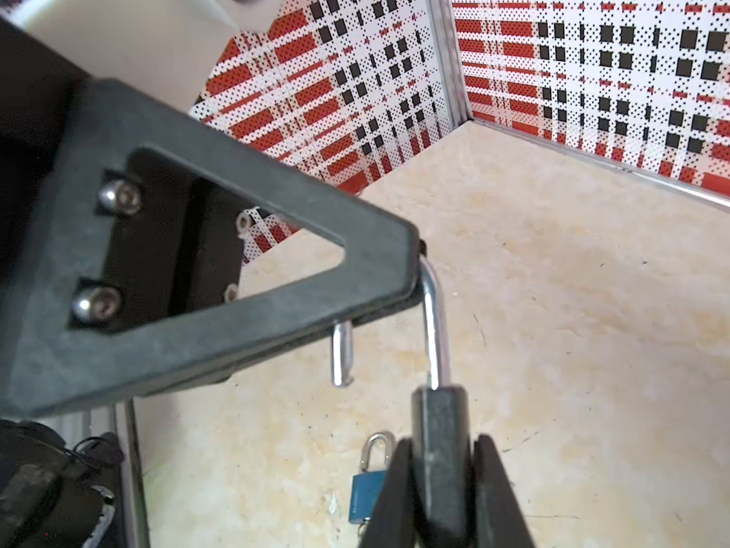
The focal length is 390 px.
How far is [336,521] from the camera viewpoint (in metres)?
0.372

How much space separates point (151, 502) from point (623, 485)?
460mm

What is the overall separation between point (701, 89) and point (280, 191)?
59.0 cm

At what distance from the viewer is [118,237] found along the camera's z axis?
0.090 meters

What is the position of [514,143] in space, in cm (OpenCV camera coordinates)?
(27.8, -22.7, 66.3)

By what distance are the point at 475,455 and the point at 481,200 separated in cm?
55.4

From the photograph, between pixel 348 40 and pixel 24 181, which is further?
pixel 348 40

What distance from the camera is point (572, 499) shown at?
30.3 centimetres

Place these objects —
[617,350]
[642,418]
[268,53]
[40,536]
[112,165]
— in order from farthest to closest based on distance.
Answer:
1. [268,53]
2. [40,536]
3. [617,350]
4. [642,418]
5. [112,165]

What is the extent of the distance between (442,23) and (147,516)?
819mm

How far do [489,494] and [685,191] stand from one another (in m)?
0.592

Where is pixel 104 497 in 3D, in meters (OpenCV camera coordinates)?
(-0.253, 0.206, 0.460)

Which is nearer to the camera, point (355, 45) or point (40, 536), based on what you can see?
point (40, 536)

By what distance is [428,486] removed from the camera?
0.076 metres

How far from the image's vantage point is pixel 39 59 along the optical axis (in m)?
0.088

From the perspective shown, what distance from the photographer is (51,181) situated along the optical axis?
0.295ft

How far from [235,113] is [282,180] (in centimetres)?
62.7

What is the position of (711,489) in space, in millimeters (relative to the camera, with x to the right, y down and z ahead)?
(268, 158, 266)

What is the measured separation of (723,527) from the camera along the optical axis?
9.90 inches

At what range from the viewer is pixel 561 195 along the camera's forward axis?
530 millimetres

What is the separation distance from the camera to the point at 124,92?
0.090 meters

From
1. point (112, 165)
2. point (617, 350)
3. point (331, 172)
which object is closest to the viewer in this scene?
point (112, 165)
